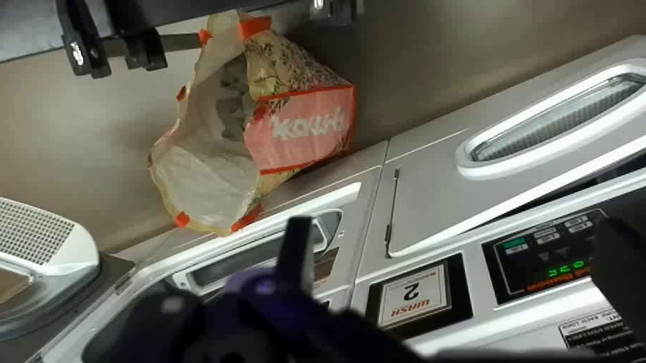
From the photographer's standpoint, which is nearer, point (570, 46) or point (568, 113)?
point (568, 113)

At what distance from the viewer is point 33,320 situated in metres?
1.145

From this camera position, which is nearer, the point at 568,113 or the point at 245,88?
the point at 568,113

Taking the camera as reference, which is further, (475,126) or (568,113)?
(475,126)

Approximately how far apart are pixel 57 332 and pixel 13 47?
2.849 ft

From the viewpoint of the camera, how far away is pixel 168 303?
108 millimetres

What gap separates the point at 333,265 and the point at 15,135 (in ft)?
4.839

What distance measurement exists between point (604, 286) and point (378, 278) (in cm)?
52.1

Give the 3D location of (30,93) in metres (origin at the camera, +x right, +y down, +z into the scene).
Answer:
(-0.936, -0.285, 1.736)

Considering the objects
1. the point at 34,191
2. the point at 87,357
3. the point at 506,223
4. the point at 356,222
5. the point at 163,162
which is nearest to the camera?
the point at 506,223

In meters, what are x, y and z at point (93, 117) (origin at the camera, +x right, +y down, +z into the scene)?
(-0.737, -0.208, 1.727)

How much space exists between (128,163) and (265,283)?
1758 mm

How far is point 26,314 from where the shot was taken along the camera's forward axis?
1.127 m

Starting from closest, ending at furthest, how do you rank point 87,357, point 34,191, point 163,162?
1. point 87,357
2. point 163,162
3. point 34,191

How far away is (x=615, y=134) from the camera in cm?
68.2

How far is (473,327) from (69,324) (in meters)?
1.016

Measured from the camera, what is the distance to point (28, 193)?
1860mm

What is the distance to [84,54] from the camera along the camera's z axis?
43.8cm

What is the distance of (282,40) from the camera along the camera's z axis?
129.3 centimetres

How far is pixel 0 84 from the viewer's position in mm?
1743

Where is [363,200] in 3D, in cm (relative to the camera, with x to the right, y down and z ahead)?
(7.9, 3.7, 101.7)

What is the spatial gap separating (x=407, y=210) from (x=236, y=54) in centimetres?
82.3

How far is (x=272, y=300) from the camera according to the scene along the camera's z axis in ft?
0.368
